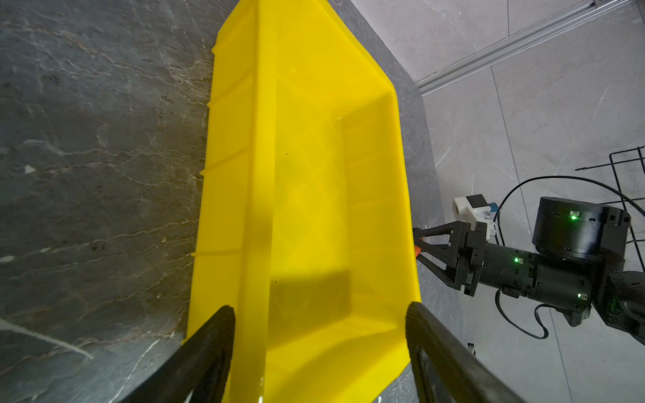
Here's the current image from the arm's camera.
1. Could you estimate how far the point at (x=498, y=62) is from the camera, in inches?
23.8 in
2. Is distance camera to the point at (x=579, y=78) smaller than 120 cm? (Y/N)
Y
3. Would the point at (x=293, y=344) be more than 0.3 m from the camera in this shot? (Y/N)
N
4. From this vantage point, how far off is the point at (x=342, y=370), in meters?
0.151 m
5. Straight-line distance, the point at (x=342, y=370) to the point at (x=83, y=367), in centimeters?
13.5 cm
